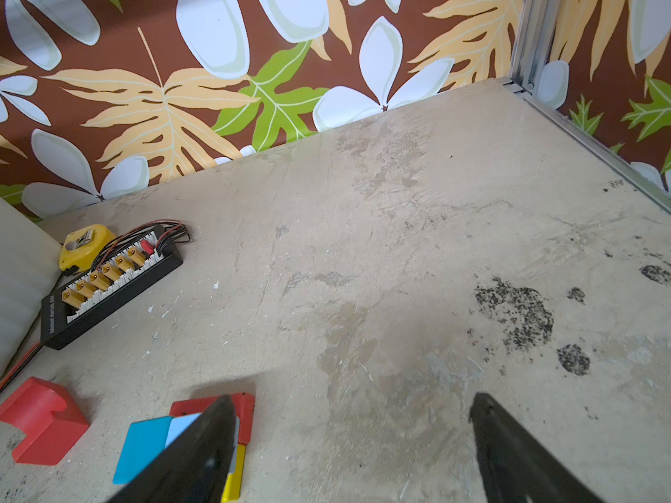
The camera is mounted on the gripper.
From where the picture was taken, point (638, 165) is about 31.0 centimeters away.
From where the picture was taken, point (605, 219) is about 23.3 centimeters away.
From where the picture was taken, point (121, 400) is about 25.2 centimeters away.
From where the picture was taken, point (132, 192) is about 51.3 centimeters away.
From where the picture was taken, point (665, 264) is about 19.9 centimeters away.
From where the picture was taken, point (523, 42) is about 40.0 centimeters away.
